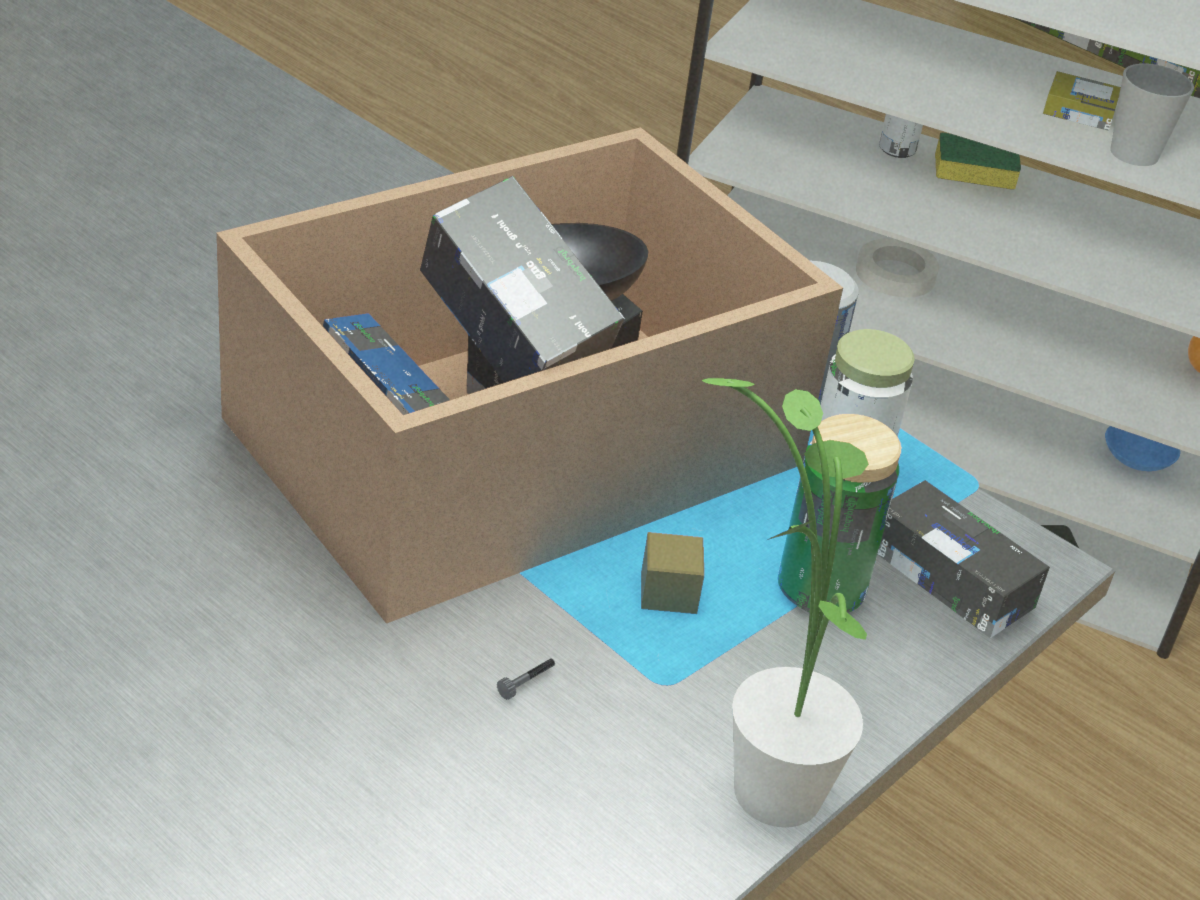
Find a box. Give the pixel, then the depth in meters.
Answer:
(961, 559), 1.333 meters

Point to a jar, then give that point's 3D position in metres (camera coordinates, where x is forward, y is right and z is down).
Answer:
(855,515), at (1.266, 0.176, 0.045)

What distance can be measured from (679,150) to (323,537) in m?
1.26

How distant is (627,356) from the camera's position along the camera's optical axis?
1.26 metres

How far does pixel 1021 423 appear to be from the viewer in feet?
8.77

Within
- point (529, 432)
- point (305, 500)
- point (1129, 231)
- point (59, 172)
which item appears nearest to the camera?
point (529, 432)

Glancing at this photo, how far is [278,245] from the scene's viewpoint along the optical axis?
1353mm

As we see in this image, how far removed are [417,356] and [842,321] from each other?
13.60 inches

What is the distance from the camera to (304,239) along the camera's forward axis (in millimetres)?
1364

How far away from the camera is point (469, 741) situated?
1204mm

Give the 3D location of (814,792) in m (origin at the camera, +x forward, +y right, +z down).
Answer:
(1.149, 0.134, 0.214)

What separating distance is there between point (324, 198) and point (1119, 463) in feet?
4.53

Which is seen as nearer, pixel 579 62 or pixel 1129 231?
pixel 1129 231

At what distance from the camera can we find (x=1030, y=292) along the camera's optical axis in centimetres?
263.8

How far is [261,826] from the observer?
113.2 centimetres

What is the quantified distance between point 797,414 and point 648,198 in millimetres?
498

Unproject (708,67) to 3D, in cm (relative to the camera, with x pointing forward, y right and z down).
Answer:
(383.5, 22.6, -79.8)

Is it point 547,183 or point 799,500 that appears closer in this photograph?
point 799,500

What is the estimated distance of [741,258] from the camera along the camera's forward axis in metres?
1.43
